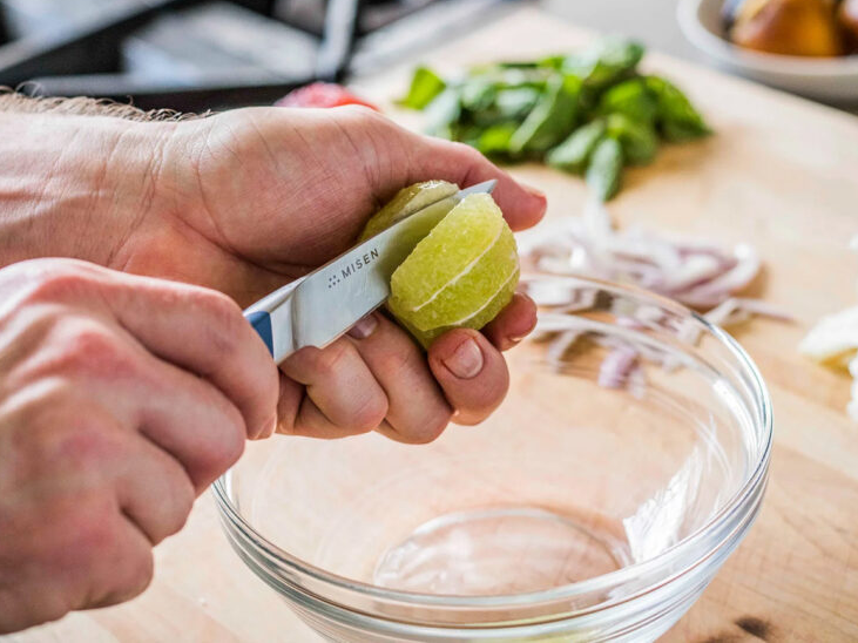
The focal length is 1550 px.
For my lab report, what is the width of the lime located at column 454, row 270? Approx. 4.9cm.
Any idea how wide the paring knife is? Approx. 1.9cm.
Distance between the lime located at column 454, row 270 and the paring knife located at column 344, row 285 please Approx. 3.5cm.
